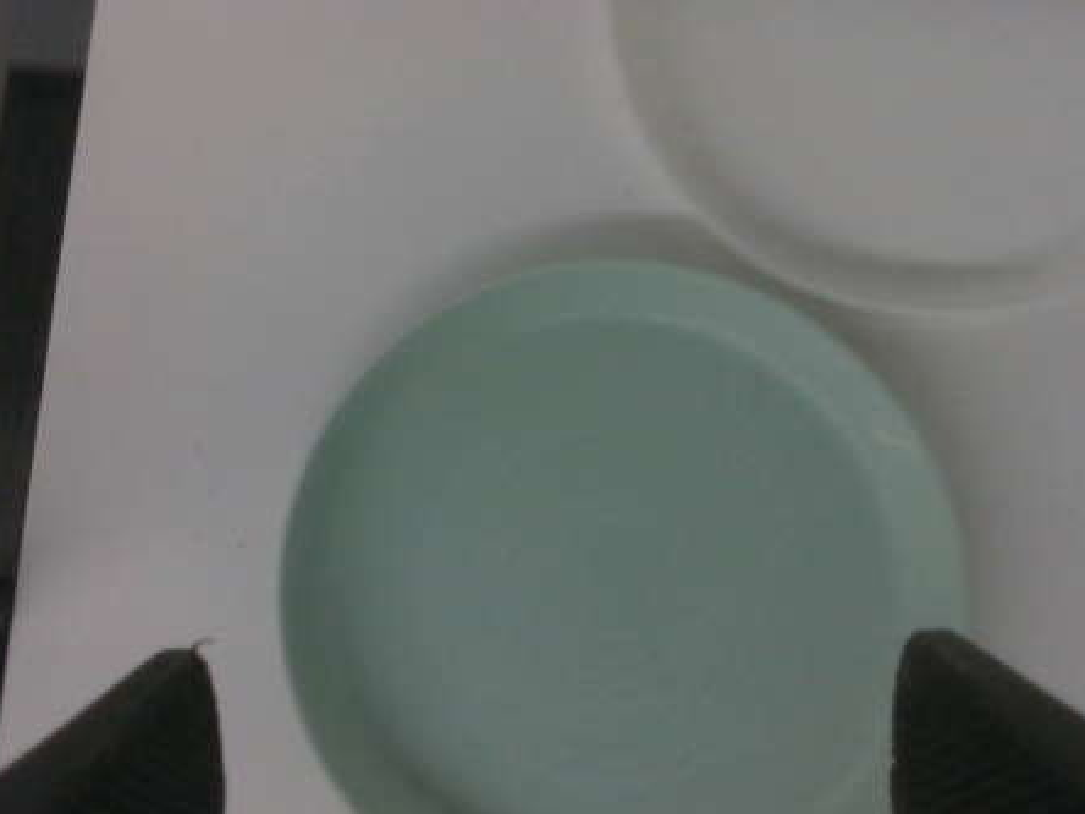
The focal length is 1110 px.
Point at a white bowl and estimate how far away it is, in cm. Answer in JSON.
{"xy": [951, 135], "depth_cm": 32.6}
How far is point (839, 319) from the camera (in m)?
0.32
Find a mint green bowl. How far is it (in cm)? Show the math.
Position in the image: (624, 570)
Edge pixels: (282, 570), (964, 570)
Size in the image = 964 − 282 = 682 px
True size ≈ 18.6 cm
Depth = focal length × true size ÷ size in the image = 1110 × 18.6 ÷ 682 = 30.3 cm
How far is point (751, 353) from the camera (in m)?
0.32
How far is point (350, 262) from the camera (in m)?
0.33
